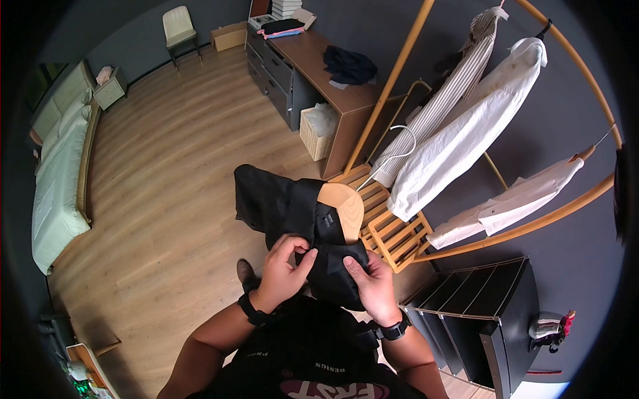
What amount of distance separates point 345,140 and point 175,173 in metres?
1.342

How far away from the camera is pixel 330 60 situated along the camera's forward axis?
955 millimetres

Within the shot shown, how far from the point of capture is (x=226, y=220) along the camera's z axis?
1.288 metres

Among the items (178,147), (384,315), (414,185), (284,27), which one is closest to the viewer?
(384,315)

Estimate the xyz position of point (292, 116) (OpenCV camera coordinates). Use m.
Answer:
(-0.193, -0.583, 1.417)

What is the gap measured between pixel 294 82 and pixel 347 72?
389mm

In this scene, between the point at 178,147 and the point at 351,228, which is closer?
the point at 351,228

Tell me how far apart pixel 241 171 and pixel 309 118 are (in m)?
1.062

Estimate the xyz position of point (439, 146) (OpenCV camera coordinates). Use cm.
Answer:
(30.9, -12.5, 44.6)

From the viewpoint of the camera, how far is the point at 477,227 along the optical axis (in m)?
0.536

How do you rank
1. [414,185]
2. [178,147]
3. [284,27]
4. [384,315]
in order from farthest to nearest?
[178,147] → [284,27] → [414,185] → [384,315]

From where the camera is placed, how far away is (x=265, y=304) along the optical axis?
1.027ft

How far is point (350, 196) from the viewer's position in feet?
1.090

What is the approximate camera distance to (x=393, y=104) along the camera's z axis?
3.301 ft

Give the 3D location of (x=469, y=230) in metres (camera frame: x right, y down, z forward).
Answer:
(0.529, 0.123, 0.564)

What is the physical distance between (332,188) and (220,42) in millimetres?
2668

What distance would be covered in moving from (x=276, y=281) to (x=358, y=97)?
0.927 meters

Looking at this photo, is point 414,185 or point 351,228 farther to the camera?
point 414,185

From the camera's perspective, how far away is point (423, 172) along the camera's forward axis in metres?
0.531

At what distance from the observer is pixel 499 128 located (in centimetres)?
28.5

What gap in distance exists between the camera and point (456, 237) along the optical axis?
0.628 metres

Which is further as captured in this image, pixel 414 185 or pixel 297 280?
pixel 414 185

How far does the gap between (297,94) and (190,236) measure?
1.227m
